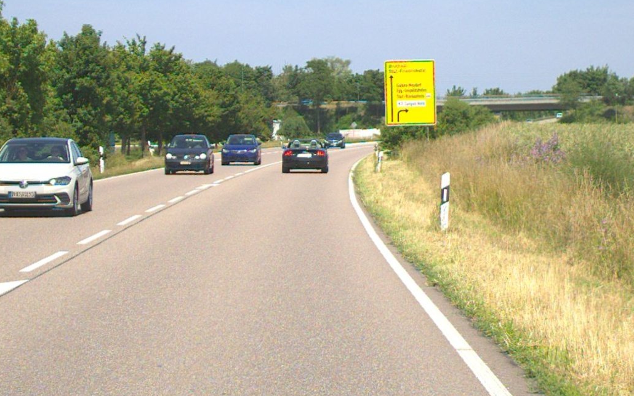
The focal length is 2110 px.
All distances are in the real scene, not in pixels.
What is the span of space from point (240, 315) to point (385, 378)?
4574 millimetres

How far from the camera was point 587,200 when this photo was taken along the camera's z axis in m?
30.4

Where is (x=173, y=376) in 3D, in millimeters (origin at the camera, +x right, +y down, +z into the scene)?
(-899, 1110, 13204)

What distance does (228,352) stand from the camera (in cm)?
1459

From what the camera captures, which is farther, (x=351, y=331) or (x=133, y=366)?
(x=351, y=331)

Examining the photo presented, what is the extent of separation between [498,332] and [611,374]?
3.32 meters

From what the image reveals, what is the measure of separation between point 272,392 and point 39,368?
193 centimetres

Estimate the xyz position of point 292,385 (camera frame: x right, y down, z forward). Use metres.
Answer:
(-0.15, 1.13, 12.78)

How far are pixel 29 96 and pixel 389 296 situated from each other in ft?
164

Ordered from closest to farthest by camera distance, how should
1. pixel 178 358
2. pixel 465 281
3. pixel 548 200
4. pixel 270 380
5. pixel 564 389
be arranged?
pixel 564 389, pixel 270 380, pixel 178 358, pixel 465 281, pixel 548 200

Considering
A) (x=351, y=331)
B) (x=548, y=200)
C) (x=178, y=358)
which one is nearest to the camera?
(x=178, y=358)

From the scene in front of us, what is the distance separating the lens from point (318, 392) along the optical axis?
12473mm

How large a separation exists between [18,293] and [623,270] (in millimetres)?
8016

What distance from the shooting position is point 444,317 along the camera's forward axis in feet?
57.7

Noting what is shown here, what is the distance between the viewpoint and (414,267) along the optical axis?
24.2m

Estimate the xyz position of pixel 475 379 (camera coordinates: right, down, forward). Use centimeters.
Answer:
(99, 112, 1318)

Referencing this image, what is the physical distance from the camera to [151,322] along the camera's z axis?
55.6 feet

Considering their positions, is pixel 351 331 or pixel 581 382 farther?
pixel 351 331

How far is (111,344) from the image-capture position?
1513 cm

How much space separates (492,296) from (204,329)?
350cm

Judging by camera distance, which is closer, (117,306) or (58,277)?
(117,306)

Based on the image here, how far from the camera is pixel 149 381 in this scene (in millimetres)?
12858

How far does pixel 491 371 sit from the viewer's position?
1360 cm
